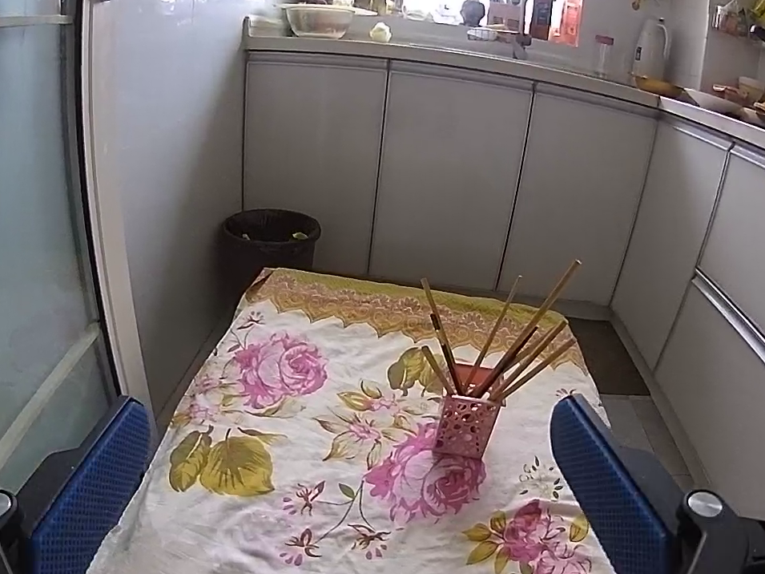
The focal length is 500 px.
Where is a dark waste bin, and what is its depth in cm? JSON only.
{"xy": [253, 248], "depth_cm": 117.8}
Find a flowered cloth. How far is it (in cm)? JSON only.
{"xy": [302, 570], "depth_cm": 42.9}
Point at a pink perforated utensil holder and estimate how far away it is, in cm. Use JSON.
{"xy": [466, 422], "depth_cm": 57.4}
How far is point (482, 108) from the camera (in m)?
1.273
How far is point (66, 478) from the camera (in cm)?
7.6
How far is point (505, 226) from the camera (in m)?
1.411
